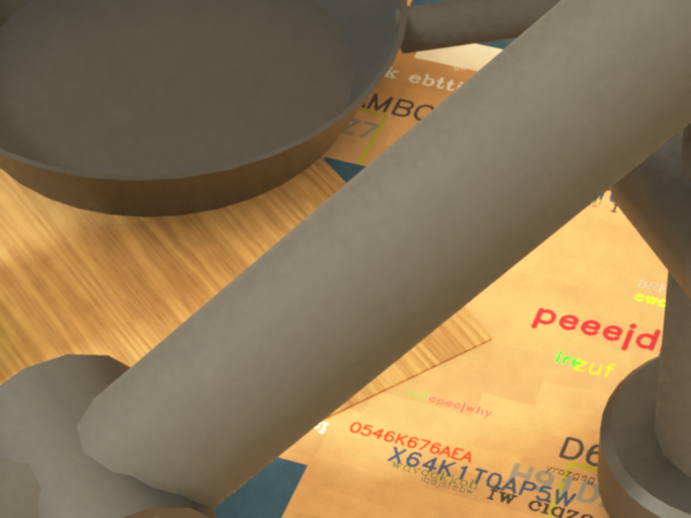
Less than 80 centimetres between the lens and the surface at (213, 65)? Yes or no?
no
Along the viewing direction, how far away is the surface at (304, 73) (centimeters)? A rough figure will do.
~125 centimetres
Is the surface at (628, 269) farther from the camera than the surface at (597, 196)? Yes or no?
yes
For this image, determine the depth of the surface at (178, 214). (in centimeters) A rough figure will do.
~119 centimetres
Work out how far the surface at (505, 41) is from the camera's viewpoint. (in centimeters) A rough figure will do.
~128 centimetres
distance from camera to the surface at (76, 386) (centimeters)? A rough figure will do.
~98 centimetres
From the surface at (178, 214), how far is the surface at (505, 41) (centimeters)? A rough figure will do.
~20 centimetres
